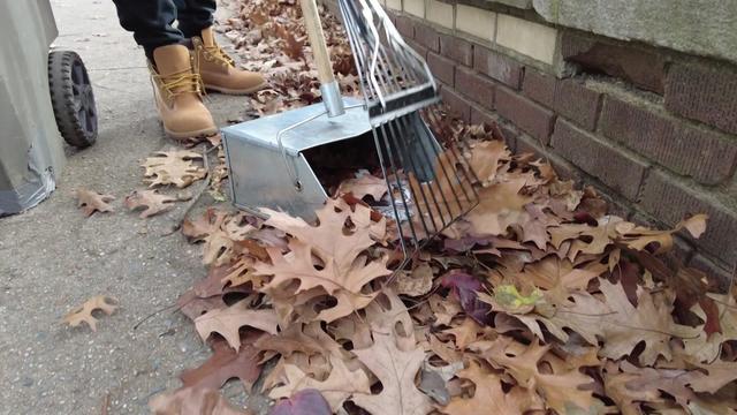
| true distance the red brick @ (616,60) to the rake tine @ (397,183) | 1.3 ft |
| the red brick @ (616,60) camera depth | 3.7 ft |
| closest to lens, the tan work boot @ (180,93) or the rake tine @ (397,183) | the rake tine |
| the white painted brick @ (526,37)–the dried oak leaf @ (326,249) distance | 1.7 ft |
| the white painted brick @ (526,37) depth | 4.2 ft |
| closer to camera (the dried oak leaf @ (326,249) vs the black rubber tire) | the dried oak leaf |
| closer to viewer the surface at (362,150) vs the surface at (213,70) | the surface at (362,150) |
